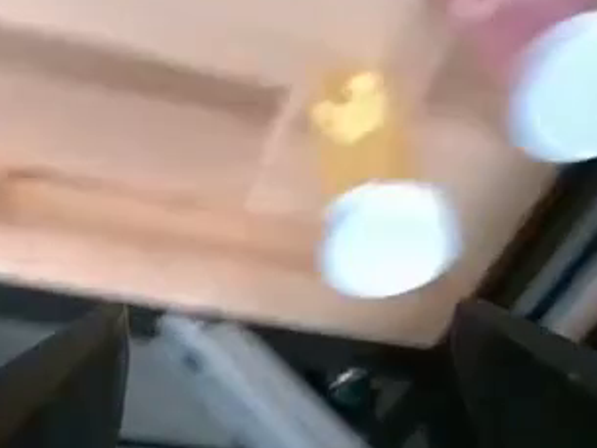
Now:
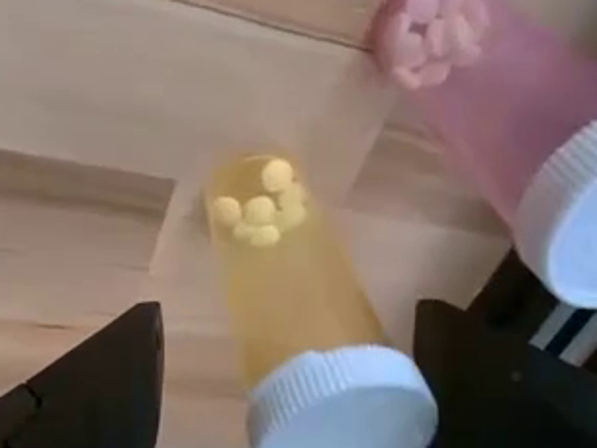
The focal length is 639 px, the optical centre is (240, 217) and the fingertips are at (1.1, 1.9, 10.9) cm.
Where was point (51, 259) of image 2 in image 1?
[190, 145]
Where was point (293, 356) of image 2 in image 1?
[355, 187]
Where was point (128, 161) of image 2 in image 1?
[252, 72]
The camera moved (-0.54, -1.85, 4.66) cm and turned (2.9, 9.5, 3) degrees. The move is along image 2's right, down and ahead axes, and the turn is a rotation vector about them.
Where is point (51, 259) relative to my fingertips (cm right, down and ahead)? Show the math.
Match in image 1: (190, 145)
Lens distortion: small
Without the rotation = (190, 145) rotated by (-2.9, -9.5, -3) degrees = (78, 182)
Parallax in y = 182 − 259 = -77 px
Pixels from centre = 182 − 217 = -35 px
Depth = (focal length × move down − pixels from centre × move ahead) ÷ parallax = (639 × (-1.85) − (-35) × 4.66) ÷ (-77) = (-1182.15 − (-163.1)) ÷ (-77) = -1019.05 ÷ (-77) = 13.2 cm
Right of the camera = (x − centre x) × depth ÷ focal length = (51 − 240) × 13.2 ÷ 639 = -3.9 cm
Down from the camera = (y − centre y) × depth ÷ focal length = (259 − 217) × 13.2 ÷ 639 = 0.9 cm
Offset = (right, down, depth) − fingertips = (-3.9, 0.9, 13.2) − (1.1, 1.9, 10.9) = (-5.0, -1.0, 2.3) cm
If I closed now, would that point be between the fingertips? no
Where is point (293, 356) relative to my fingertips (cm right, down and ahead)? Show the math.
Match in image 1: (355, 187)
Lens distortion: small
Without the rotation = (355, 187) rotated by (-2.9, -9.5, -3) degrees = (247, 217)
Parallax in y = 217 − 356 = -139 px
Pixels from centre = 217 − 217 = 0 px
Depth = (focal length × move down − pixels from centre × move ahead) ÷ parallax = (639 × (-1.85) − 0 × 4.66) ÷ (-139) = (-1182.15 − 0) ÷ (-139) = -1182.15 ÷ (-139) = 8.5 cm
Right of the camera = (x − centre x) × depth ÷ focal length = (293 − 240) × 8.5 ÷ 639 = 0.7 cm
Down from the camera = (y − centre y) × depth ÷ focal length = (356 − 217) × 8.5 ÷ 639 = 1.8 cm
Offset = (right, down, depth) − fingertips = (0.7, 1.8, 8.5) − (1.1, 1.9, 10.9) = (-0.4, -0.1, -2.4) cm
If I closed now, would that point be between the fingertips? yes
